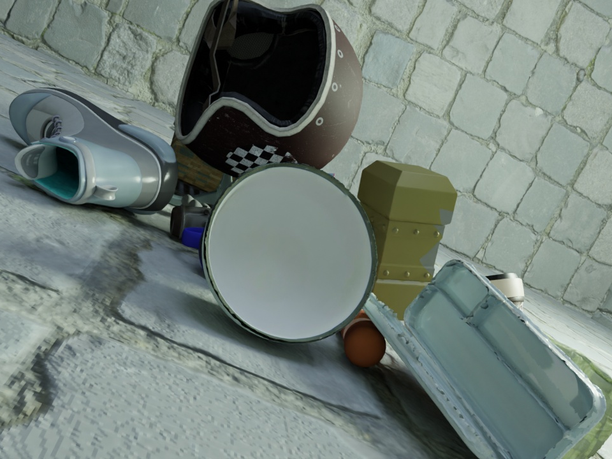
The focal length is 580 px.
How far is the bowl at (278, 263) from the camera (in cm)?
51.3
